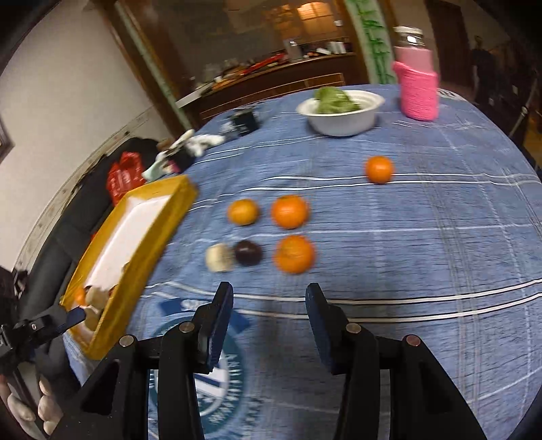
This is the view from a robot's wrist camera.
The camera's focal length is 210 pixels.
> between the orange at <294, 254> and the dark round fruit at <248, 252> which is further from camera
dark round fruit
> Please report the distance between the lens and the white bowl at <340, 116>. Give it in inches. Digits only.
10.0
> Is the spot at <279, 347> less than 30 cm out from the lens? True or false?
True.
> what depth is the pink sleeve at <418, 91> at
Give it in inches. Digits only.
8.8
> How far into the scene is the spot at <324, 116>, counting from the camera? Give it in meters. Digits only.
0.262
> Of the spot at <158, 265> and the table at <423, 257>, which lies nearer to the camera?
table at <423, 257>
